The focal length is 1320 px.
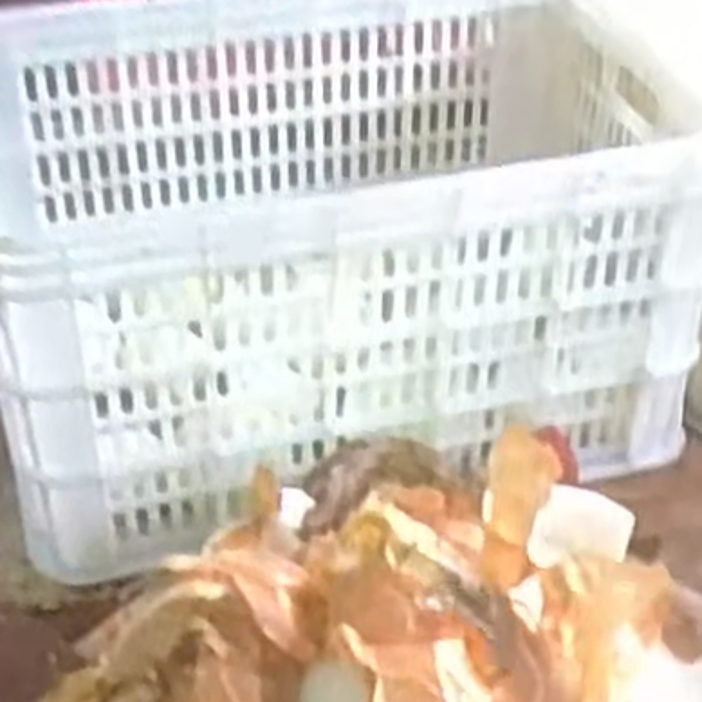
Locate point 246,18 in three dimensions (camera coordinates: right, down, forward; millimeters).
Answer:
(-88, -279, 1144)

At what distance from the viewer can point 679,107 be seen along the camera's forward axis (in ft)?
3.349

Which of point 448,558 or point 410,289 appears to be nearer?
point 448,558

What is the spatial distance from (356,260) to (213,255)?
0.096 metres

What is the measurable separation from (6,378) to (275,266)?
0.188m

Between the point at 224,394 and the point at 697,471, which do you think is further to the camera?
the point at 697,471

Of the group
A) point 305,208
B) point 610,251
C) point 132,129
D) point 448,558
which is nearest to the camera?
point 448,558

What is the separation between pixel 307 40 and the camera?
1.171m

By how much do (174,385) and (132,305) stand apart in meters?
0.078

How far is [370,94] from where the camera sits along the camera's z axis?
121.3 cm

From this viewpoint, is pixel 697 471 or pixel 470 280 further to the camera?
pixel 697 471

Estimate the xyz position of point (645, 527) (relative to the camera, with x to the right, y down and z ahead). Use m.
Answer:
(0.239, 0.143, 1.066)

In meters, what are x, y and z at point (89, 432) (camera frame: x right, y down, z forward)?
(-0.173, 0.054, 0.874)

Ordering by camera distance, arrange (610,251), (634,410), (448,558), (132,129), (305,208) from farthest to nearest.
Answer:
(132,129) > (634,410) > (610,251) > (305,208) > (448,558)

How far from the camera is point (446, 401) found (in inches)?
37.71

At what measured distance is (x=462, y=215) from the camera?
2.824 feet

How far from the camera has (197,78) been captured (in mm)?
1156

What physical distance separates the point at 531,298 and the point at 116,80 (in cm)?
41.7

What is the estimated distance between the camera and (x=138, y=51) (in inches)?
43.97

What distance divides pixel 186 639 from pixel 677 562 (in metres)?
0.594

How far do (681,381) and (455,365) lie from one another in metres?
0.200

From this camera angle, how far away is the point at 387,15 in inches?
46.21

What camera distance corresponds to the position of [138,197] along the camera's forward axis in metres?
1.176
